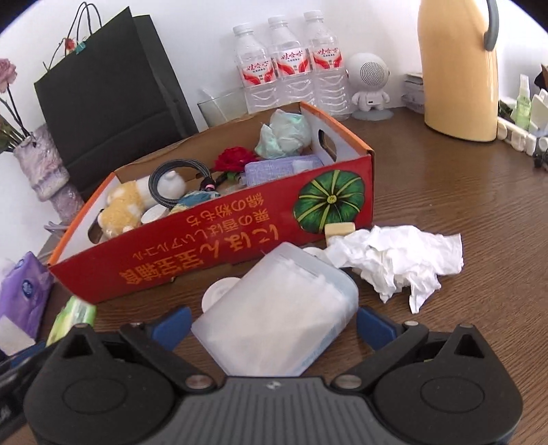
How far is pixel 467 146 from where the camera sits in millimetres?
280

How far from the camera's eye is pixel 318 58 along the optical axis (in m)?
0.35

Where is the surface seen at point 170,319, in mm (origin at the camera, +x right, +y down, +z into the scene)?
(-48, 33, 106)

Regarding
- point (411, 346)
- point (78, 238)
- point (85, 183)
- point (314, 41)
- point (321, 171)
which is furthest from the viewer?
point (85, 183)

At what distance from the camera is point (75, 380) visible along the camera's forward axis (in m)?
0.04

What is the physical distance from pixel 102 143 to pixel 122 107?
0.252 feet

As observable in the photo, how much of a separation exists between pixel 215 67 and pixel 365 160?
387mm

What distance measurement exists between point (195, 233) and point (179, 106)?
313mm

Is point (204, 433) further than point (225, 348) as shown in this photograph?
No

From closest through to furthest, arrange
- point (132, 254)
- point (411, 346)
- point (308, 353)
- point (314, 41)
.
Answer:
1. point (411, 346)
2. point (308, 353)
3. point (132, 254)
4. point (314, 41)

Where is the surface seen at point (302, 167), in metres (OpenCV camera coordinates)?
(0.032, -0.092, 0.288)

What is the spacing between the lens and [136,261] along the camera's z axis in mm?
199

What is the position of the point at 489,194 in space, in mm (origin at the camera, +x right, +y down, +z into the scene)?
(237, -58, 202)

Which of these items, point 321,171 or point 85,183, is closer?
point 321,171

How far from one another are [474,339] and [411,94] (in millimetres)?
531

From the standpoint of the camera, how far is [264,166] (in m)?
0.31

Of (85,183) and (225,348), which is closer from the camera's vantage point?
(225,348)

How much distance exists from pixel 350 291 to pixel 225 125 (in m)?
0.31

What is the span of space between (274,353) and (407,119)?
0.46 meters

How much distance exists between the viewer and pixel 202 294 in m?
0.21

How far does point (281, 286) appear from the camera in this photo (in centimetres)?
14.4

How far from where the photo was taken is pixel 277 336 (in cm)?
12.5

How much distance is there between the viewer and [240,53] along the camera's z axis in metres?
0.34
